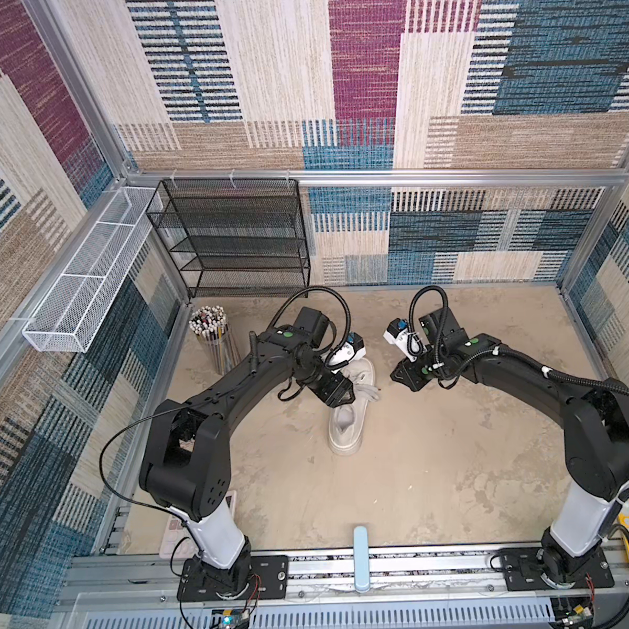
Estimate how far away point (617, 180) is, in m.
0.950
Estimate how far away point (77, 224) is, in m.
0.808
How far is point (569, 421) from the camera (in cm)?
49.4
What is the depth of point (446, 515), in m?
0.820
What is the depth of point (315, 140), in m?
0.905
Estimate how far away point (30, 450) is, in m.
0.685
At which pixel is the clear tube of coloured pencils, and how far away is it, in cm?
(210, 324), 90.5 cm
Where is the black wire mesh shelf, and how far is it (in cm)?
(222, 234), 110.5 cm
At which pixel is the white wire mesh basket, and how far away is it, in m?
(74, 308), 0.729 m
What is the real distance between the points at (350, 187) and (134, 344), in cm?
67.3
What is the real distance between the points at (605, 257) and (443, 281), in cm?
44.2
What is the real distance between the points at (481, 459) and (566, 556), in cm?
26.6
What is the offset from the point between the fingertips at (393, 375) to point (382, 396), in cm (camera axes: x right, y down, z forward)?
-2.2, 6.1, 7.7
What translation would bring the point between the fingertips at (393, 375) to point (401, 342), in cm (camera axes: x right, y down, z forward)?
0.9, -7.8, -7.4
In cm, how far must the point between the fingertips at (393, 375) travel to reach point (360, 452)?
19.1
